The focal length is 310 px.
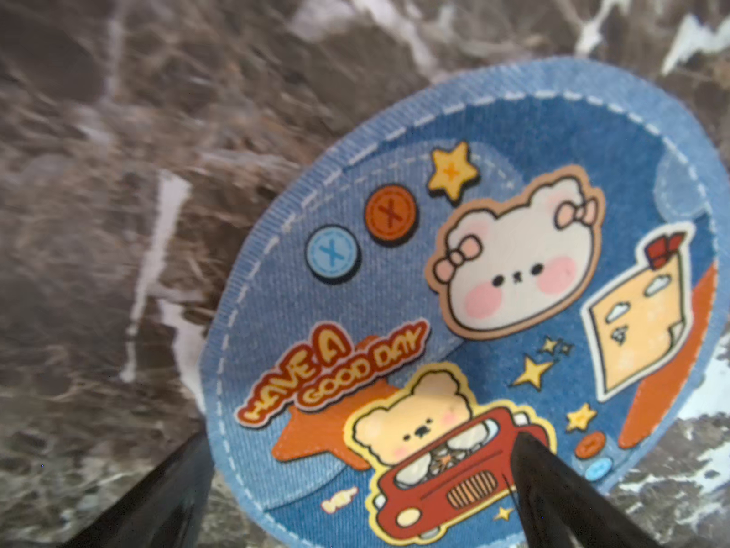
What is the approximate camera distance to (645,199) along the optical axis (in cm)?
8.3

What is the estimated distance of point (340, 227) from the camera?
0.237ft

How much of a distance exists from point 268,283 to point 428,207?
42 millimetres

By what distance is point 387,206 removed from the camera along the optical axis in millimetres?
72

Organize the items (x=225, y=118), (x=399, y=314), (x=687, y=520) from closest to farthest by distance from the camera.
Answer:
(x=225, y=118), (x=399, y=314), (x=687, y=520)

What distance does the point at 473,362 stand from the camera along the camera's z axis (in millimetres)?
94

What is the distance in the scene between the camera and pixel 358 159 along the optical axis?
2.65 inches

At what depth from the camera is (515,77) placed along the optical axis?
67mm

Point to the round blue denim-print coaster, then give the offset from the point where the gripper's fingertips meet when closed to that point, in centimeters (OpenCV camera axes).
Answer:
[478,284], offset (3.1, -4.8, -1.2)

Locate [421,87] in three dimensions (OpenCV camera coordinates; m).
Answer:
(0.012, -0.036, 0.064)

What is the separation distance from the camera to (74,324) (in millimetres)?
72

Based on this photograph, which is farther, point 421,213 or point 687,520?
point 687,520

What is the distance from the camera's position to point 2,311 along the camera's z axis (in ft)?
0.223

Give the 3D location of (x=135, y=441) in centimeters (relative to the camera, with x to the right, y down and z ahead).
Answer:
(-6.5, 4.4, 8.6)

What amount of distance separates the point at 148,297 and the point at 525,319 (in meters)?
0.100

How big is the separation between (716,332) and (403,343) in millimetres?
112

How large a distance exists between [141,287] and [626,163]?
4.78 inches

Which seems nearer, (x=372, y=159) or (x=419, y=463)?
(x=372, y=159)
